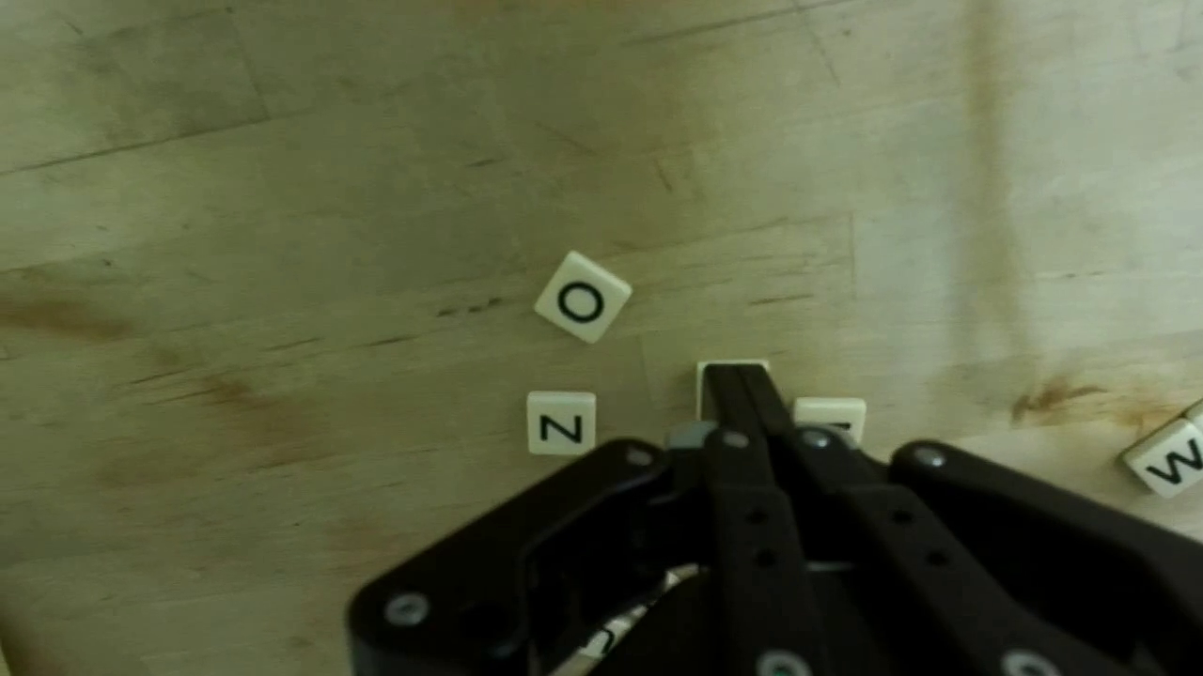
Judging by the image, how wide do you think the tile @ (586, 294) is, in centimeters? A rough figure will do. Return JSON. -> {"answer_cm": 2}
